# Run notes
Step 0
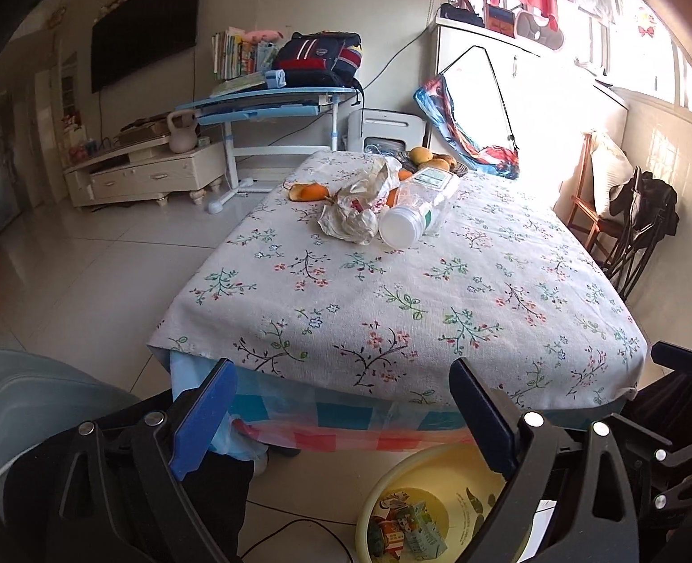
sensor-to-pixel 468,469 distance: 29.4 centimetres
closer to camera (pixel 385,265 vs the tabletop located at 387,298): The tabletop located at 387,298
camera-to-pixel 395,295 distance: 21.7 centimetres
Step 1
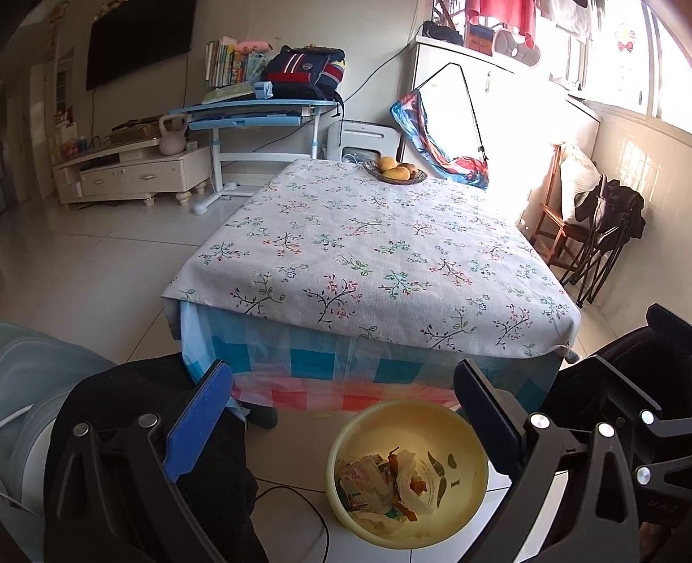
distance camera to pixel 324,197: 45.5 centimetres
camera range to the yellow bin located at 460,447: 33.4 centimetres
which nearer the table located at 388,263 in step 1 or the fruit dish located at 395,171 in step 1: The table
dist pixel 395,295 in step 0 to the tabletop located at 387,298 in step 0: 0.8 centimetres
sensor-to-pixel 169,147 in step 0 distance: 121.1 centimetres
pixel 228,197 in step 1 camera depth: 149.6 centimetres
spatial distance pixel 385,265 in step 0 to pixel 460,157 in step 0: 114.7 centimetres
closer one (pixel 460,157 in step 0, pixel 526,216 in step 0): Pixel 526,216 in step 0
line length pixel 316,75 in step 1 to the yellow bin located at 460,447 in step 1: 127.2 centimetres
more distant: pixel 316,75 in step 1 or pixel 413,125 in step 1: Pixel 413,125 in step 1
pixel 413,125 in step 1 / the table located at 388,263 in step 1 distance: 112.0 centimetres
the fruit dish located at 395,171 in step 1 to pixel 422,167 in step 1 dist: 85.2 centimetres
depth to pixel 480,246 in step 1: 37.6 centimetres
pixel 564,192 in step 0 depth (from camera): 110.7 centimetres
